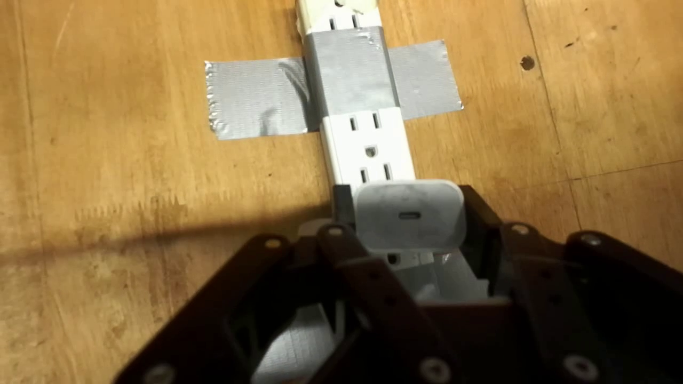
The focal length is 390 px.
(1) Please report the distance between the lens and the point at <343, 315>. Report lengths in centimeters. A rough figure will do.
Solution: 10 cm
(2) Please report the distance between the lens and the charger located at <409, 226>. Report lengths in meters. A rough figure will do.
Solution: 0.16 m
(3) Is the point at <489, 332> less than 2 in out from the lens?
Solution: no
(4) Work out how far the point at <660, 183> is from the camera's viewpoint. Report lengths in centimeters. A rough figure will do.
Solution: 25 cm
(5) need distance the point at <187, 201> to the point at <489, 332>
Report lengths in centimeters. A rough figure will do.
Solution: 18 cm
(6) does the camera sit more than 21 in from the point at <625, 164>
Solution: no
